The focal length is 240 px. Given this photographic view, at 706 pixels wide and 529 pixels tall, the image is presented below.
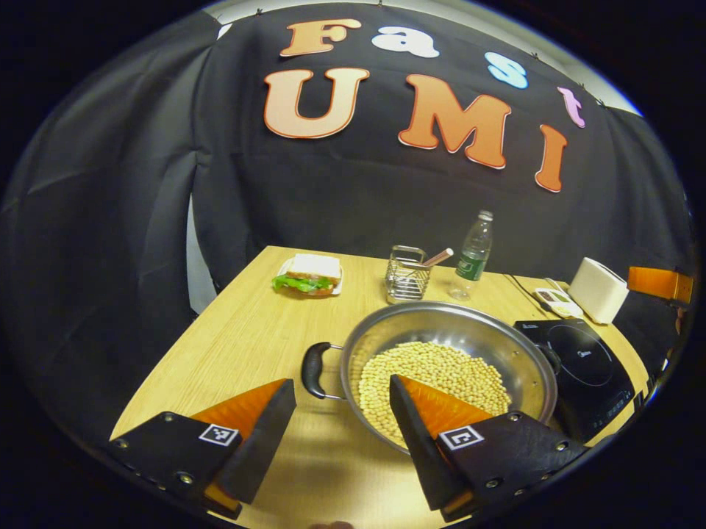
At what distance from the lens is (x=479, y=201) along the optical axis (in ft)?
2.19

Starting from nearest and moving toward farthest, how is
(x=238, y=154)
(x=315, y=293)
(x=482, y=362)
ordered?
1. (x=482, y=362)
2. (x=315, y=293)
3. (x=238, y=154)

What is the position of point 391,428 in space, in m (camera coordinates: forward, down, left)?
(0.191, 0.199, -0.044)

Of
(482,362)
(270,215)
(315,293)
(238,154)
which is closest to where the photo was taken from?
(482,362)

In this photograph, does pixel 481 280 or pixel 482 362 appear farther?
pixel 481 280

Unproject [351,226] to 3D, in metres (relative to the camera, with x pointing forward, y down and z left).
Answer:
(0.745, -0.138, 0.005)

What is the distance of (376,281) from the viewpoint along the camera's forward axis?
0.56 meters

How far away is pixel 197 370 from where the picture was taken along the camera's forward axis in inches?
9.34

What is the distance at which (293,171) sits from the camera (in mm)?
656

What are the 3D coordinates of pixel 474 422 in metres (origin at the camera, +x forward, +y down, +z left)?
(0.071, 0.079, -0.056)

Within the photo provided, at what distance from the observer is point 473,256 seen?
486 millimetres

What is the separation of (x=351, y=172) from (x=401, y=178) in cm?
15.5

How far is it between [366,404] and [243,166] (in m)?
0.76

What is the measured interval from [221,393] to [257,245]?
66.3cm

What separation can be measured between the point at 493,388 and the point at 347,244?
2.080ft

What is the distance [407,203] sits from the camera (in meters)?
0.70

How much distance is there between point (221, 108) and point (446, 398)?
0.88m

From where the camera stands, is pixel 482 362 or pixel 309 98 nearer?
pixel 482 362

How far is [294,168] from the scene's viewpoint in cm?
65.1

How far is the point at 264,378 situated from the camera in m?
0.26

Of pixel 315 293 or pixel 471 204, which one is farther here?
pixel 471 204

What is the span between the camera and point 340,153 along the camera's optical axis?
0.63m

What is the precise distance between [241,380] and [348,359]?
0.15m
